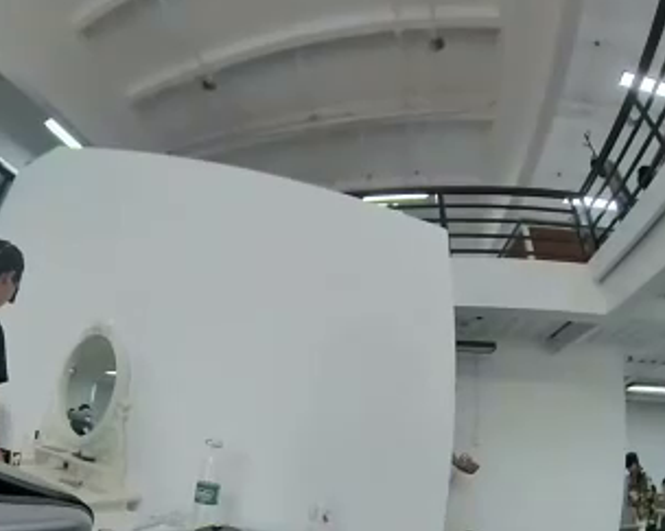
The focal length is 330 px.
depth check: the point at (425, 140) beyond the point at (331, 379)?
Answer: yes
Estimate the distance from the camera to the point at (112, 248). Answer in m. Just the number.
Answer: 1.78
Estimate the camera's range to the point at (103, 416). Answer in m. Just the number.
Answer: 1.19
